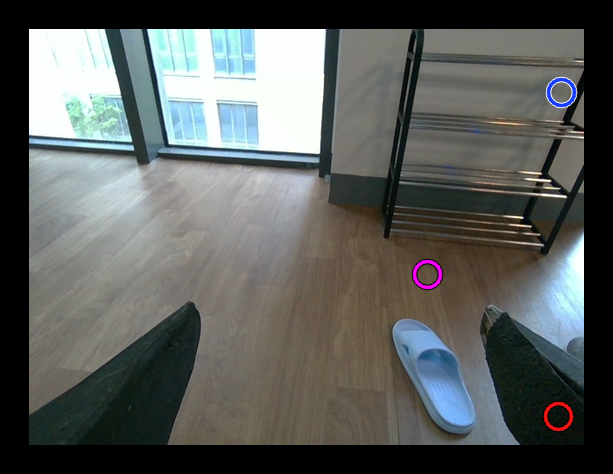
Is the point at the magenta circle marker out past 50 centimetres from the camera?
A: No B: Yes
B
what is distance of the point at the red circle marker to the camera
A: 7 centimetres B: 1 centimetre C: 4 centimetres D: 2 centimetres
A
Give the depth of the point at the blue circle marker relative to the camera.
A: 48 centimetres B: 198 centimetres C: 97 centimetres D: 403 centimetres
C
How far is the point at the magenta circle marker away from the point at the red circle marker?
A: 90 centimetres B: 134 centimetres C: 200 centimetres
A
